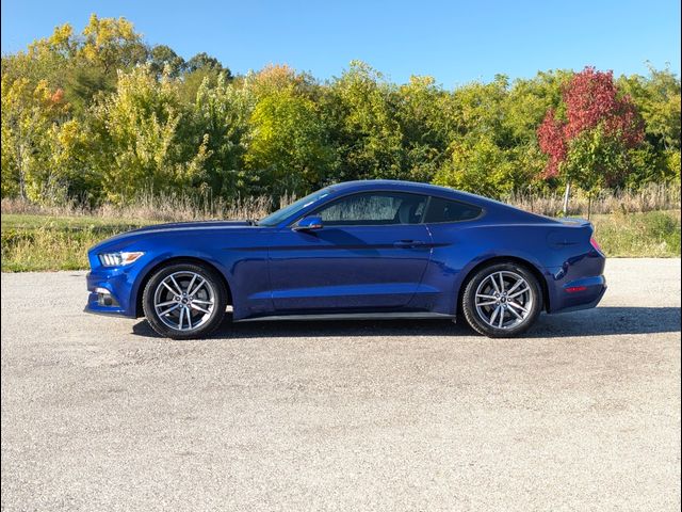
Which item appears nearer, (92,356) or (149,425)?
(149,425)

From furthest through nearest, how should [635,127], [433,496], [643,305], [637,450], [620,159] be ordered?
[635,127], [620,159], [643,305], [637,450], [433,496]

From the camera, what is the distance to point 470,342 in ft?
20.2

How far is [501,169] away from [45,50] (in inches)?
1571

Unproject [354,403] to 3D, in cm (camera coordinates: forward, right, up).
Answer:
(445, 8, -90)

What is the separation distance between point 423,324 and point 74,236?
9.37m

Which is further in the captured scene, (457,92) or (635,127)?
(457,92)

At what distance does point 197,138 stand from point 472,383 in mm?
30902

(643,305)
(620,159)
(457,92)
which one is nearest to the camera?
(643,305)

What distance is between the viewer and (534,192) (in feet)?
118

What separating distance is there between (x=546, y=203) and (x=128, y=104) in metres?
18.7

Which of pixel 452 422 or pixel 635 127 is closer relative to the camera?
pixel 452 422

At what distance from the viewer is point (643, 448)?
3.71 meters

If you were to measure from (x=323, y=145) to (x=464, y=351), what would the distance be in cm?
3627

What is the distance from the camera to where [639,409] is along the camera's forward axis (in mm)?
4359

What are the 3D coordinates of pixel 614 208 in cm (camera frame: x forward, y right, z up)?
(2592, 969, 168)

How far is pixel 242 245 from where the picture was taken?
6.23 m

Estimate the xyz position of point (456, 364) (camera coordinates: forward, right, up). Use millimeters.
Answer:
(5422, 857, -802)

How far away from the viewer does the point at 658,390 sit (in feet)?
15.6

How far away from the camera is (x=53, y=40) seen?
196ft

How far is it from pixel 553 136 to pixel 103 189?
811 inches

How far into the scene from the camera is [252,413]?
425 centimetres

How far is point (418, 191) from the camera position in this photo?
6.57 meters
